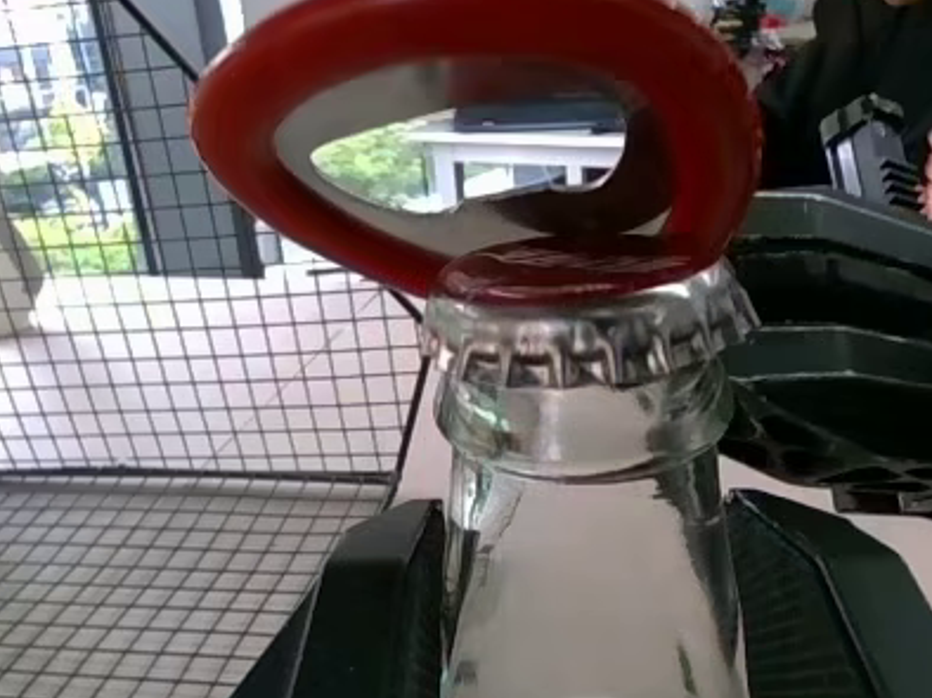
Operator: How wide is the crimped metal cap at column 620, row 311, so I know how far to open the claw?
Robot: 1.2 cm.
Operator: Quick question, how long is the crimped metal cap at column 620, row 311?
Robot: 3.1 cm.
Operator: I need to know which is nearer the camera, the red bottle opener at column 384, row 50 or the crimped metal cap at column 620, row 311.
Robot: The red bottle opener.
